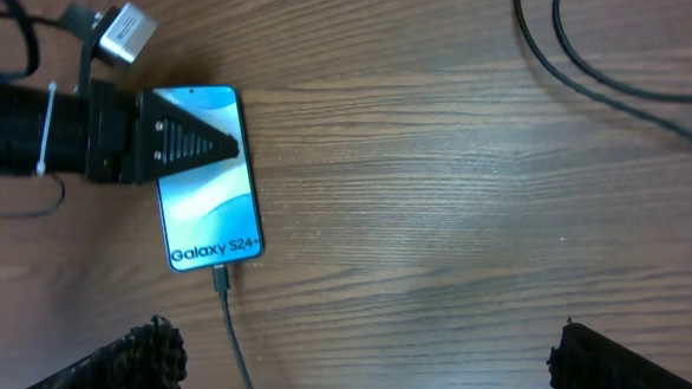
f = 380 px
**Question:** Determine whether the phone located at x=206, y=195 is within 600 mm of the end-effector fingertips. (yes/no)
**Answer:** yes

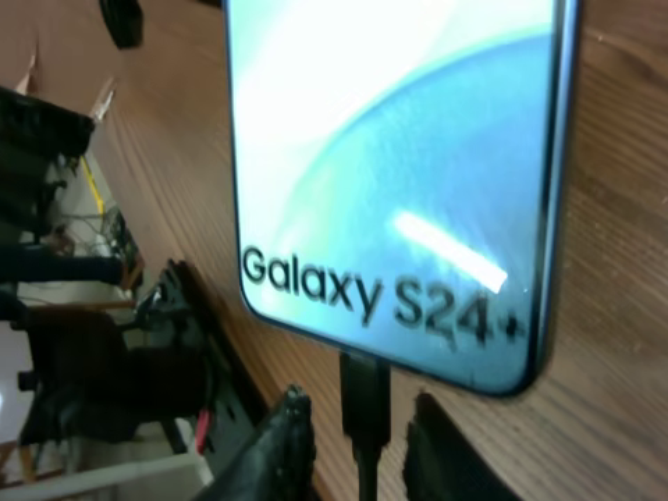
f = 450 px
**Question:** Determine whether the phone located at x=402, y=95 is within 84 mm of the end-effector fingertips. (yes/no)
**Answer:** yes

